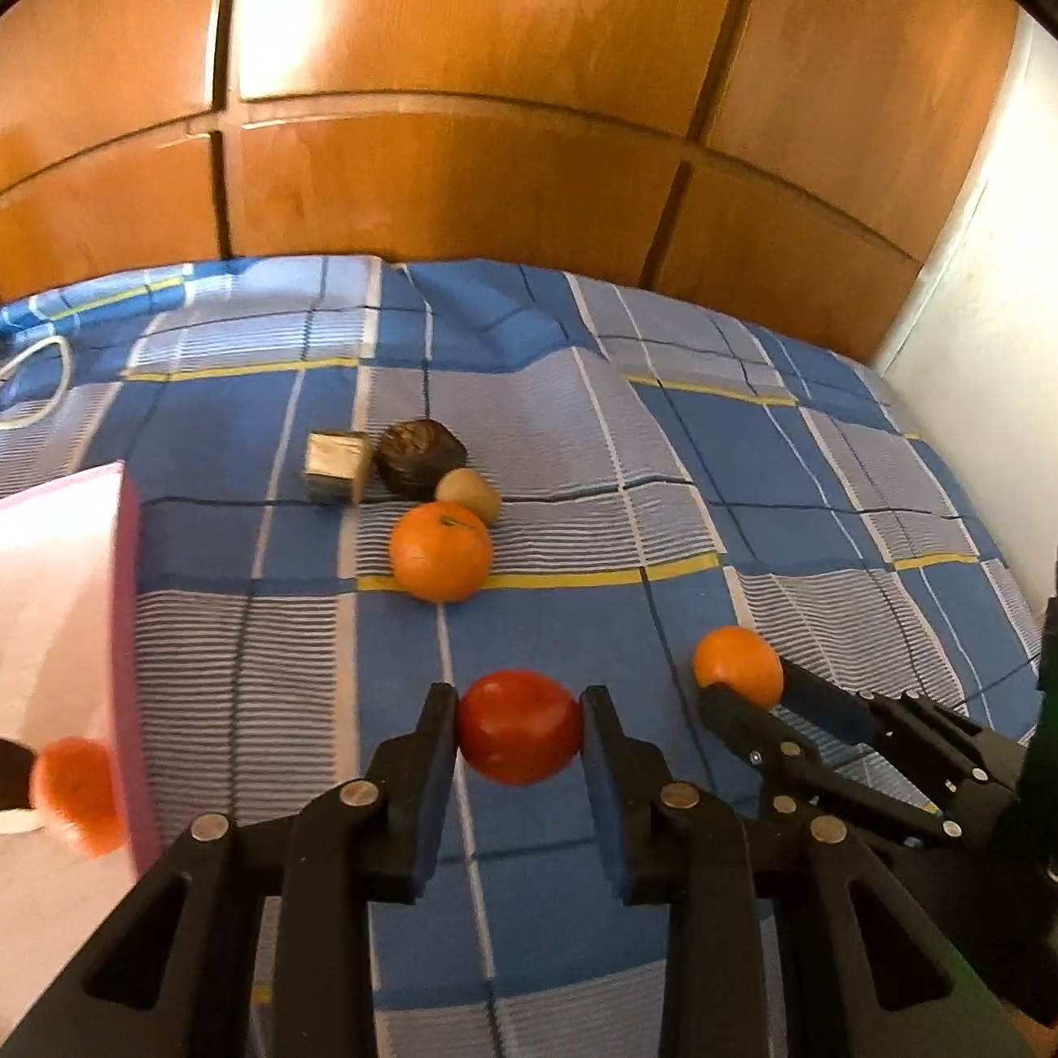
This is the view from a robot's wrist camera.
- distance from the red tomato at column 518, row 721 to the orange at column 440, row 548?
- 4in
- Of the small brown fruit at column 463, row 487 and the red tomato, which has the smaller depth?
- the red tomato
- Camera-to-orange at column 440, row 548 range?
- 7in
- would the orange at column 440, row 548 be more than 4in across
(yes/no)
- no
